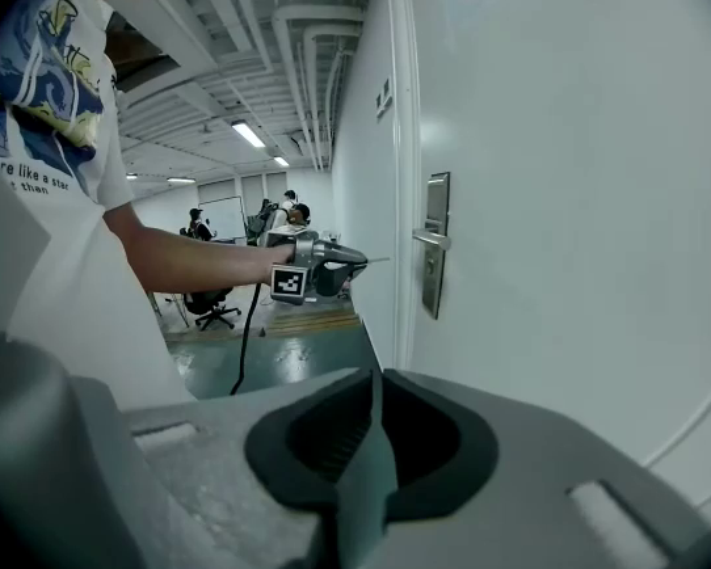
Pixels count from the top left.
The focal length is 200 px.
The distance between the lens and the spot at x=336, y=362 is 140.4 cm.
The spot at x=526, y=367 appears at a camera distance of 20.9 cm.
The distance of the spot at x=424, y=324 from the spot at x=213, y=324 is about 253.3 cm.
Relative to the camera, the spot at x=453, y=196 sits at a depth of 33.4 cm.
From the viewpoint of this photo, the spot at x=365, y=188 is 104.9 cm away.
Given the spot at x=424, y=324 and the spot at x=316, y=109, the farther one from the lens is the spot at x=316, y=109.
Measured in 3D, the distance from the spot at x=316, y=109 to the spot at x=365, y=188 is 181.1 cm.
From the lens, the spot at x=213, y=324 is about 216.3 cm away.
